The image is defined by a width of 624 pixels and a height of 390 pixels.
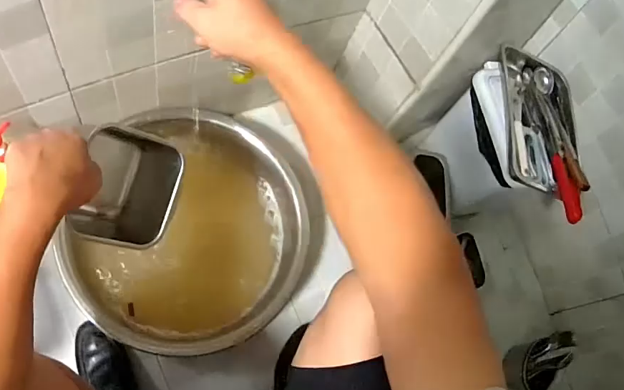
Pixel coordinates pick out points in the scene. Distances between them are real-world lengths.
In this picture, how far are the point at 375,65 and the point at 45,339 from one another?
2.875ft

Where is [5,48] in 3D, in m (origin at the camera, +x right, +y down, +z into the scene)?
(-0.394, -0.196, 0.454)

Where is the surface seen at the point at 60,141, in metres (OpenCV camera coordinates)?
(-0.239, -0.051, 0.371)

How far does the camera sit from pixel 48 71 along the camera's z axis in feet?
1.780

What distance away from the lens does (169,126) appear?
32.17 inches

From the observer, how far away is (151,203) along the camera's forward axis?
0.591 meters

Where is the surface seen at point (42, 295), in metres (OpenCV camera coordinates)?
(-0.522, 0.215, 0.744)

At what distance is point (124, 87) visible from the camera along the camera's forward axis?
678 mm

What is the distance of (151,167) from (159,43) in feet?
0.657

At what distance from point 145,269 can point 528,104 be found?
32.77 inches

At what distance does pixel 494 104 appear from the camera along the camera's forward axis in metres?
0.808

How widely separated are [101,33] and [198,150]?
34.4 centimetres

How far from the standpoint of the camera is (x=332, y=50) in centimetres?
91.5

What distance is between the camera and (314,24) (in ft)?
2.645

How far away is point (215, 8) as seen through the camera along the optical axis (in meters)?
0.352

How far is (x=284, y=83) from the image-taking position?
1.160 feet
